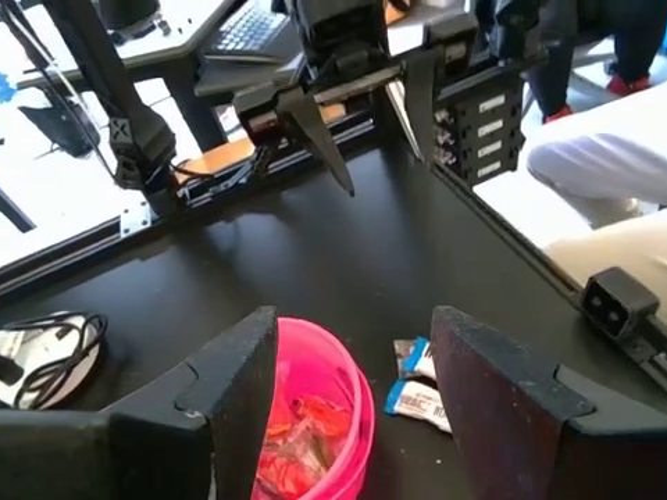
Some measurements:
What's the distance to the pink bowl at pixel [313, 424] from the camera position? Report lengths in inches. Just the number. 15.3
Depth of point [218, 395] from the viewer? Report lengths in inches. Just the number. 2.5
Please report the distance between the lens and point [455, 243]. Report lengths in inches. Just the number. 20.7
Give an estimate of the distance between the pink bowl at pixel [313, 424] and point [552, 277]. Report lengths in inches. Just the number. 11.0
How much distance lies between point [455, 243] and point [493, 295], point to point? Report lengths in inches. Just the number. 3.3
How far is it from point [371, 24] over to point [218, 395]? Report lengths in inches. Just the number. 12.5
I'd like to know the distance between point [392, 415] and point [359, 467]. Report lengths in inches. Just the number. 4.7
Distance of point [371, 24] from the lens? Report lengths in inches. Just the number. 12.6
